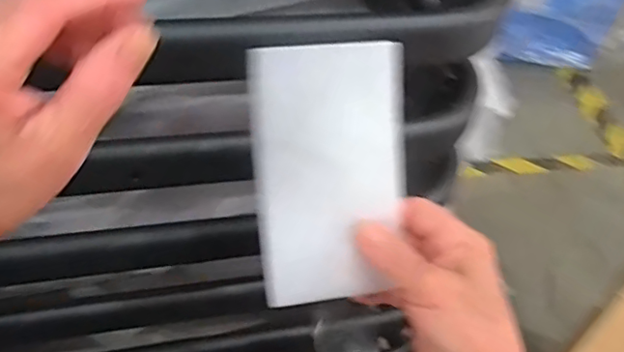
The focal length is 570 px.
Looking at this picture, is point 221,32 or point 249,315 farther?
point 249,315

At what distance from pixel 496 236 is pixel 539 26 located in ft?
2.212

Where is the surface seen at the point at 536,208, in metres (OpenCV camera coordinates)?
(0.523, 0.075, 1.337)

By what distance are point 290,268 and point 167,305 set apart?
0.205m

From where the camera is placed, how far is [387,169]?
0.326m

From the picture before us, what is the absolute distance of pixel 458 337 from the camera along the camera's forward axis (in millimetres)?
287

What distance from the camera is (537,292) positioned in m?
1.110

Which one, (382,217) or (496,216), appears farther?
(496,216)

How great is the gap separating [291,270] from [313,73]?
11.0 cm

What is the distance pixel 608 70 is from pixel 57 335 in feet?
5.647

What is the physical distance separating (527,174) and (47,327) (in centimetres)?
121.8

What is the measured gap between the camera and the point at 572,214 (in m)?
1.330

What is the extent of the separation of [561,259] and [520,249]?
8.8 centimetres

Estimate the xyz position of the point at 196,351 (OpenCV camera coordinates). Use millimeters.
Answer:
(-110, 167, 547)

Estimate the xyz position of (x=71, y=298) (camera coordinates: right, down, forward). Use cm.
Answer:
(-18.7, 9.5, 44.7)

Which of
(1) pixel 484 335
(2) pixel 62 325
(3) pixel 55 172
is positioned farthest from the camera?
(2) pixel 62 325

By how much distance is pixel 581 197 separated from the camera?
1.378 metres

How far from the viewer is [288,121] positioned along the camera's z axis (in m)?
0.312

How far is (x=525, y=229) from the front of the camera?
126.6 centimetres

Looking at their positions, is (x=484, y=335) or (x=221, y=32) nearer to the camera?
(x=484, y=335)

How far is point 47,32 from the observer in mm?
190

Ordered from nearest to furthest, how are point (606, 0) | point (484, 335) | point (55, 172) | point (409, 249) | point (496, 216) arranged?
point (55, 172), point (484, 335), point (409, 249), point (496, 216), point (606, 0)

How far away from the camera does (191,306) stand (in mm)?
493
